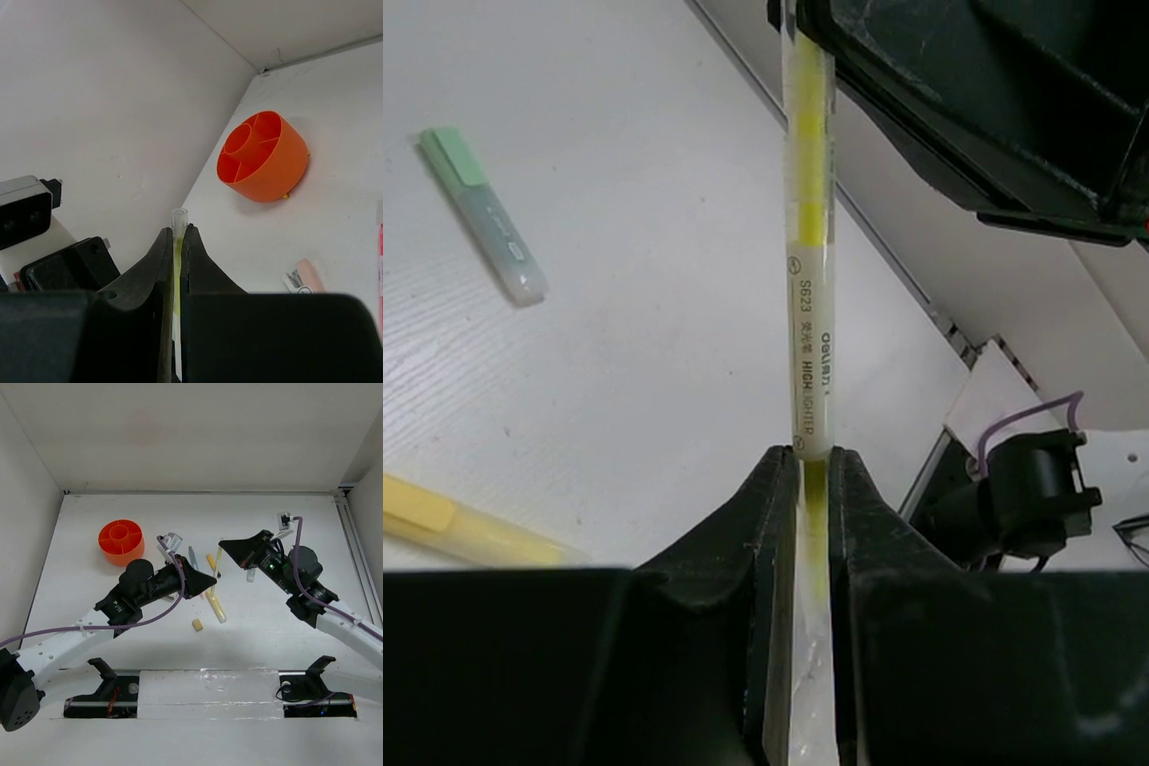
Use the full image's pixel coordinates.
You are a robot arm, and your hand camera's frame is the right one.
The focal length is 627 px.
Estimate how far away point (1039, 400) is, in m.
0.794
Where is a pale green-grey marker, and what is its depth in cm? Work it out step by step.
Location: (481, 215)
Edge pixels: (431, 129), (536, 303)
Size in the image = sqrt((536 - 431)^2 + (303 - 129)^2) = 203 px
Physical size ≈ 12.1 cm
Distance = focal length * physical size / size in the image = 627 * 12.1 / 203 = 37.4 cm
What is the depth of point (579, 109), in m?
0.477
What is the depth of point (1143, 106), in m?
0.139
